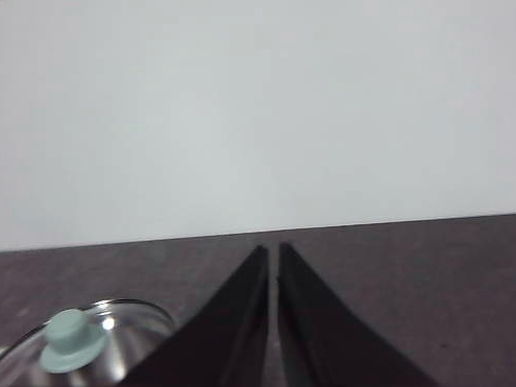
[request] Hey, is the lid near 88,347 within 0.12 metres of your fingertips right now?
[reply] No.
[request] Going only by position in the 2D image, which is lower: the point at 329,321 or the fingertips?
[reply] The point at 329,321.
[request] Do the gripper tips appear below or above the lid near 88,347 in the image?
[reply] Above.
